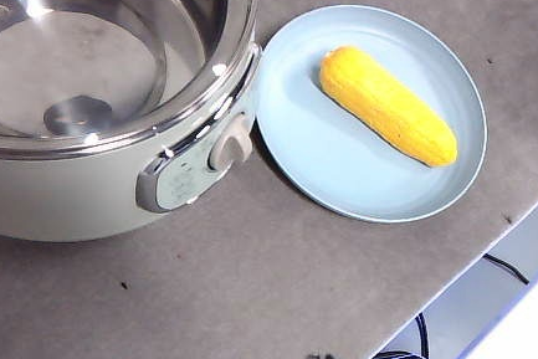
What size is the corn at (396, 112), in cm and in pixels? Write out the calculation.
True span ≈ 13.3 cm
Opposite edges: (325, 57), (455, 158)
Apparent span = √((455 - 325)² + (158 - 57)²) = 165 px
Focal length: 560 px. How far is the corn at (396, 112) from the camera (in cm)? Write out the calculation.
Depth = focal length · true span / apparent span = 560 · 13.3 / 165 = 45.1 cm
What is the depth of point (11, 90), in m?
0.386
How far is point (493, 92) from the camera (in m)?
0.518
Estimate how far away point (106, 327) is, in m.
0.376
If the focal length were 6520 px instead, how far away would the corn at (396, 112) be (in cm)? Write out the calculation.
Depth = focal length · true span / apparent span = 6520 · 13.3 / 165 = 525.6 cm
